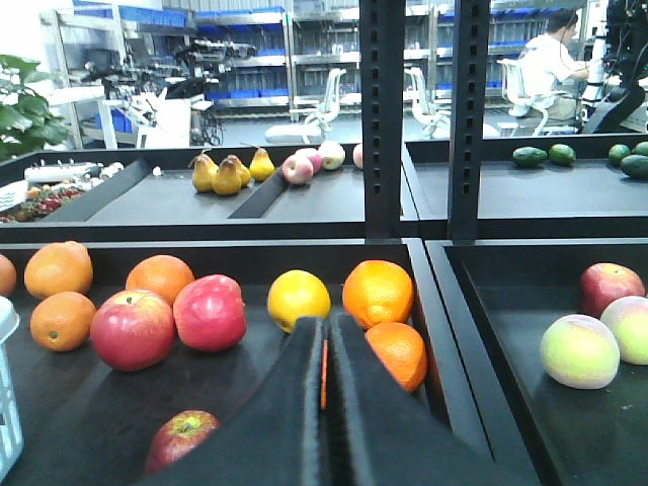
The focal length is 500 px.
Prompt: The spot at 394,450 from the dark apple @ 179,437, distance?
Response: Roughly 371 mm.

Prompt: Is the spot at 403,23 less than 400 mm out from the lens?
Response: Nope.

Prompt: Can you tell how far the dark apple @ 179,437 is from the camera?
Response: Roughly 390 mm.

Prompt: What distance is there between the spot at 502,293 and the spot at 508,198?
Response: Roughly 460 mm.

Prompt: Distance of the spot at 118,248 from the lens?
Response: Roughly 808 mm.

Prompt: how far the spot at 118,248 from the spot at 219,379
Response: Roughly 338 mm.

